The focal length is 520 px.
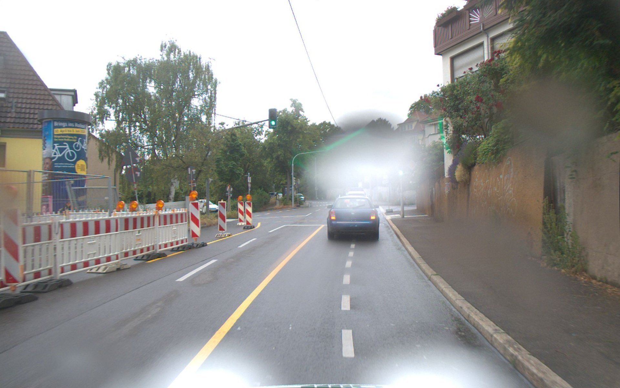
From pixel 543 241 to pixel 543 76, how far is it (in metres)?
2.90

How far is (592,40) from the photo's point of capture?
5.84m

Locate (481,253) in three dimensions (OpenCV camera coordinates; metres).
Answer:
(3.85, 1.37, 12.03)

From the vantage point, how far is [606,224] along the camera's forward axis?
809cm

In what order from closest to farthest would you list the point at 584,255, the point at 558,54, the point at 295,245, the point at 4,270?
the point at 558,54
the point at 4,270
the point at 584,255
the point at 295,245

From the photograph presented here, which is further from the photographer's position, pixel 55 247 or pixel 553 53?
pixel 55 247

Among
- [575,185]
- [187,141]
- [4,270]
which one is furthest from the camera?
[187,141]

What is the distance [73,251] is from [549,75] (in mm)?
8967

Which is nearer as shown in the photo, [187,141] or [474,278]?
[474,278]

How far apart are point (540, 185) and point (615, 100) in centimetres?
314

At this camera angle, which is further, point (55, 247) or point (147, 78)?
point (147, 78)

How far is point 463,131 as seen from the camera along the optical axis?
2053 centimetres

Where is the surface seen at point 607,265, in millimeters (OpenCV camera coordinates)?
(4484, 1084, 7988)

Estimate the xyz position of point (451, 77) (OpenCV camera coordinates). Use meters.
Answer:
(5.73, -4.52, 21.84)

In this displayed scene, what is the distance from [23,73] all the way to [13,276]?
2670 centimetres

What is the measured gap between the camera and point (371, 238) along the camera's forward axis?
1782cm

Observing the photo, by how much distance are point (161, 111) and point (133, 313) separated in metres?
28.9

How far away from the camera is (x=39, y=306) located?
8.27 meters

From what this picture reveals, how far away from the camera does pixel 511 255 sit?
11.7m

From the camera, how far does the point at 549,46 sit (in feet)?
20.8

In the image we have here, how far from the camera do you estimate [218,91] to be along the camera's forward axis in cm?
3692

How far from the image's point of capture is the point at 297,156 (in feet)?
197

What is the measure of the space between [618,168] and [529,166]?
159 inches
